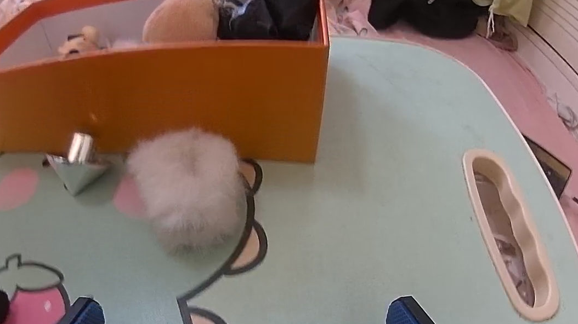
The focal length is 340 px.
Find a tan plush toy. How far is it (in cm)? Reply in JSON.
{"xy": [84, 41], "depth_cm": 23.8}
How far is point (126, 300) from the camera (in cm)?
13.7
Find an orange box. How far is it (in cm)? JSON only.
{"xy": [17, 96], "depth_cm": 16.5}
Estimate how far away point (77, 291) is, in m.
0.14
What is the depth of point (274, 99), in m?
0.15
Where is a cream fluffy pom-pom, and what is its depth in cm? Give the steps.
Pixel: (185, 173)
Opposite edges: (145, 204), (239, 172)
Apparent span = √((239 − 145)² + (204 − 172)²) = 99 px
Actual span ≈ 4.3 cm
Distance = focal length × actual span ÷ apparent span = 340 × 4.3 ÷ 99 = 14.8 cm
